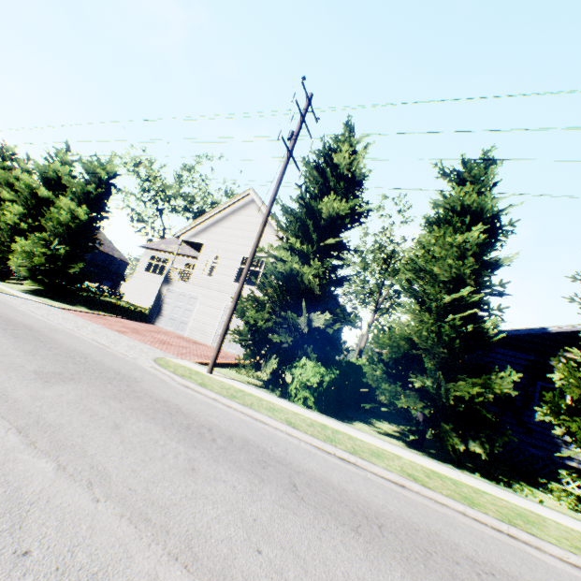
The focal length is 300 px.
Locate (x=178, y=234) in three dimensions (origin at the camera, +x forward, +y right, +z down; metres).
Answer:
(22.88, -8.54, -4.29)

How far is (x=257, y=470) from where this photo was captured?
157 inches

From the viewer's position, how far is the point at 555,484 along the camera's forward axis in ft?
34.3

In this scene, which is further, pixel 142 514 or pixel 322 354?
pixel 322 354

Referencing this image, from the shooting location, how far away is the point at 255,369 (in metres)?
10.9

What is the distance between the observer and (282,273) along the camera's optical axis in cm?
1166

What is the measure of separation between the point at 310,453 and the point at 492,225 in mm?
9355

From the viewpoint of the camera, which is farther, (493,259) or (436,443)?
(436,443)

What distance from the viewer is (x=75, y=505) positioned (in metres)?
2.27

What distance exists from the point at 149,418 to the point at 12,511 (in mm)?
2568

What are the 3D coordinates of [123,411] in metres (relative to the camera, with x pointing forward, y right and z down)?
(4.51, -2.51, 1.81)

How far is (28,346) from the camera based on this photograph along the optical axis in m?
6.38

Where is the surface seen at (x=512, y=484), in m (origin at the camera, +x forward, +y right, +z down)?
(8.80, 6.57, 5.72)

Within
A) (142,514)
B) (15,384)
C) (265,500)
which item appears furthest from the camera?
(15,384)

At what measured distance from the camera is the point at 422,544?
3416mm

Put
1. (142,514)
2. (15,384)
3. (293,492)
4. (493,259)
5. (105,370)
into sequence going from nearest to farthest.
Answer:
1. (142,514)
2. (293,492)
3. (15,384)
4. (105,370)
5. (493,259)

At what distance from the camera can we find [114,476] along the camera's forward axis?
2.80 m

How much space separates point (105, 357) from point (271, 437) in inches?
196

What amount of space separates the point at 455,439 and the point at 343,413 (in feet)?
13.3

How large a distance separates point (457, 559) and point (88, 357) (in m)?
7.82

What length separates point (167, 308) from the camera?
21.6 m

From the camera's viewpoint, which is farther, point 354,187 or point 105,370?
point 354,187

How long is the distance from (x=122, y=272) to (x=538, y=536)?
212ft
